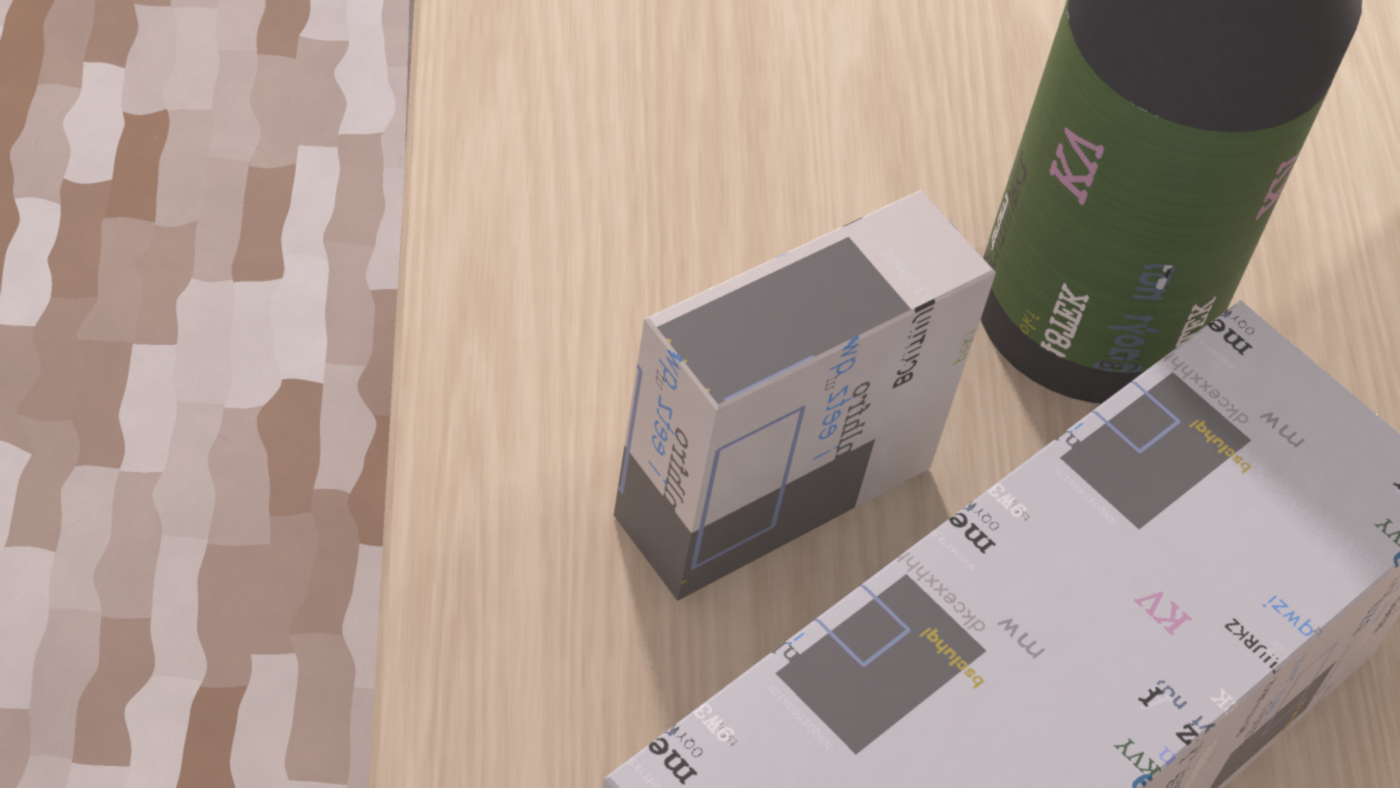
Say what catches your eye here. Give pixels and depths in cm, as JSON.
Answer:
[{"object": "box", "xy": [796, 391], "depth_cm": 58.0}]

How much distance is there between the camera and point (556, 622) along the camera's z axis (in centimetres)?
62.3

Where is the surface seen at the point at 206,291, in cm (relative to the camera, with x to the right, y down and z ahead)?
(-30.5, -6.3, 154.9)

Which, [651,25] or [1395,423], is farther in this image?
[651,25]

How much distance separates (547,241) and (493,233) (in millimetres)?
15

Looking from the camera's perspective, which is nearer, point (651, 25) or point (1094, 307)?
point (1094, 307)

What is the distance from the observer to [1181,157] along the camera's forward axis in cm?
60.2

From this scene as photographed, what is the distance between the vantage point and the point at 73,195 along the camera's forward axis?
1.581 m

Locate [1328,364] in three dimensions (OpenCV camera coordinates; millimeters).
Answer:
(176, -8, 700)

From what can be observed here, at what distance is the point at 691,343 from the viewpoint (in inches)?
22.54

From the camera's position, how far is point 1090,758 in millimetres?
532

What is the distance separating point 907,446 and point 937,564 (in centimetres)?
9.0

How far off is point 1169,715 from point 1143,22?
161 mm

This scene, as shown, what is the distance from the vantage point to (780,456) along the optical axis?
1.974 feet

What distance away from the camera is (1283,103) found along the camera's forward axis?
23.21 inches

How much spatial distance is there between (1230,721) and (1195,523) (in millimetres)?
47

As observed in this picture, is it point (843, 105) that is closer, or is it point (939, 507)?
point (939, 507)

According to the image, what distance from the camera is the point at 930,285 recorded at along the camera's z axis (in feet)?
1.938
